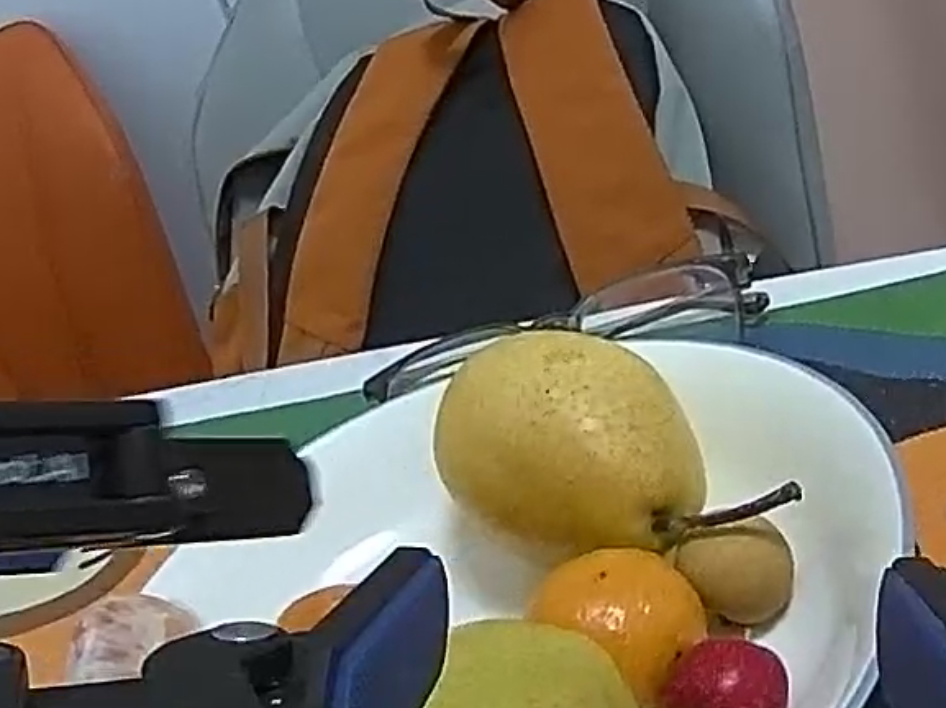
> If this photo were turned upside down, which would then appear lower in it: the small red fruit at [728, 690] or the small brown fruit at [740, 564]?
the small brown fruit
> If you cropped rows off the bottom of the photo one at a time, which of the small brown fruit at [740, 564] or the small red fruit at [728, 690] would disappear first?
the small red fruit
> If the camera wanted to lean toward the plate at [835, 449], which way would it lean, right or left?
right
